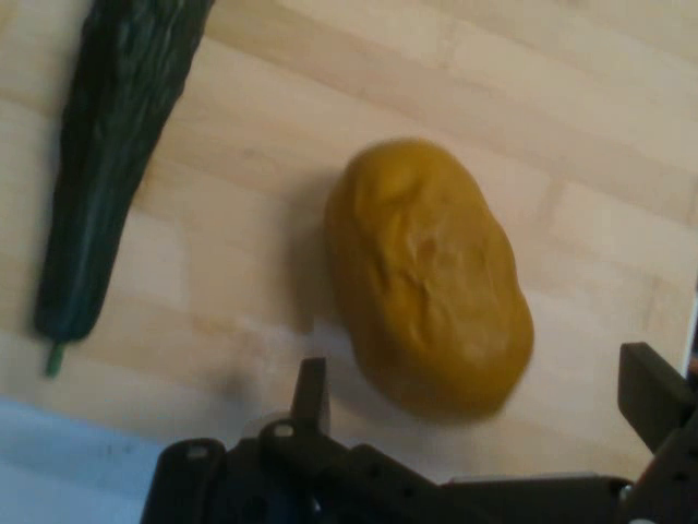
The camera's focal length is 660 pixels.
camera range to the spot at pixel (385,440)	25cm
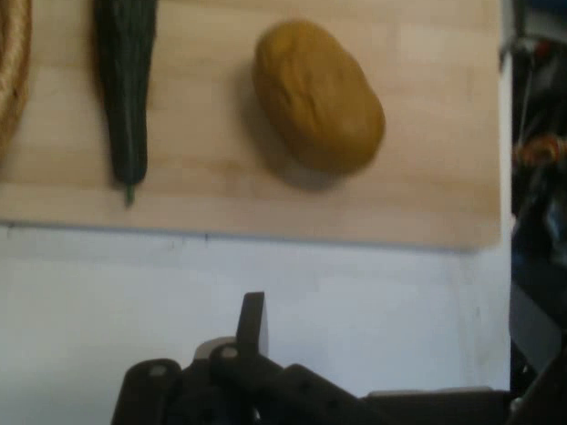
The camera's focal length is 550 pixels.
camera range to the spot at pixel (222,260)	34cm
